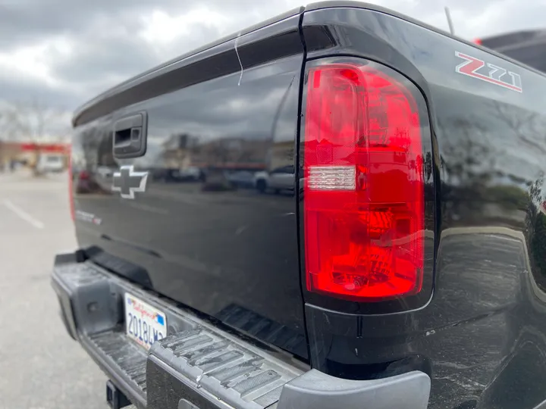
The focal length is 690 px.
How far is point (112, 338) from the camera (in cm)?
184.1
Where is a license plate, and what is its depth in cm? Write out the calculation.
Location: (143, 322)
Edge pixels: (125, 293), (156, 340)
Apparent size = √((156 − 125)² + (340 − 293)²) = 56 px
Real size ≈ 14.3 cm
Distance from the camera = focal length × real size / apparent size = 690 × 14.3 / 56 = 176.2 cm
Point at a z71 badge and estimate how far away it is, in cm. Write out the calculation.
Location: (489, 74)
Edge pixels: (455, 54), (521, 85)
Apparent size = √((521 − 455)² + (85 − 54)²) = 73 px
Real size ≈ 14.8 cm
Distance from the camera = focal length × real size / apparent size = 690 × 14.8 / 73 = 139.9 cm
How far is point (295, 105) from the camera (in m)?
1.295
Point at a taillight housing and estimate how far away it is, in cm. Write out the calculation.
Location: (362, 184)
Edge pixels: (353, 59), (369, 300)
Apparent size = √((369 − 353)² + (300 − 59)²) = 242 px
Real size ≈ 43.6 cm
Distance from the camera = focal length × real size / apparent size = 690 × 43.6 / 242 = 124.3 cm
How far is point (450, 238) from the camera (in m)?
1.293
